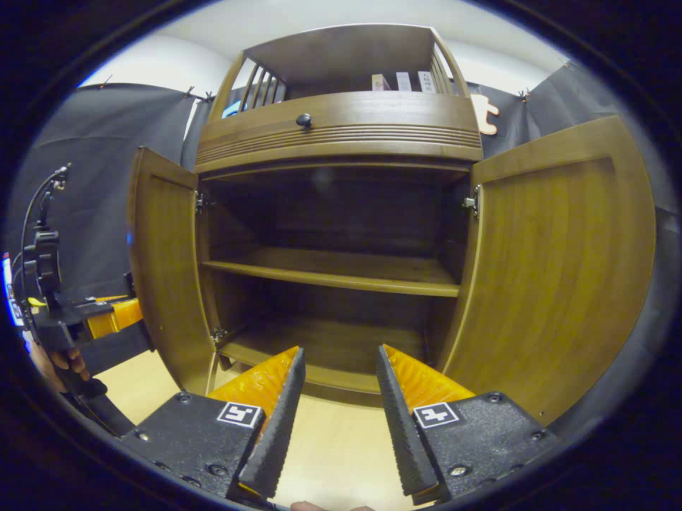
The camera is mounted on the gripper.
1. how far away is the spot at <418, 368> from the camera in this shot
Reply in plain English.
The distance between the lens and the spot at <418, 368> is 4.2 inches.
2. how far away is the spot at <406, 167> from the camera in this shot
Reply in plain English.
The distance between the lens and the spot at <406, 167> is 13.3 inches.
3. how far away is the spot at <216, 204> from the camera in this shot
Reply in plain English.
The distance between the lens and the spot at <216, 204> is 18.4 inches.
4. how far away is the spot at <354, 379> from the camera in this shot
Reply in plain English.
The distance between the lens and the spot at <354, 379> is 19.2 inches.
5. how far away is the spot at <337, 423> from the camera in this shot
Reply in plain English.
The distance between the lens and the spot at <337, 423> is 16.9 inches.
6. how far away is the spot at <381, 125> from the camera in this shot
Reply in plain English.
The distance between the lens and the spot at <381, 125> is 12.2 inches.
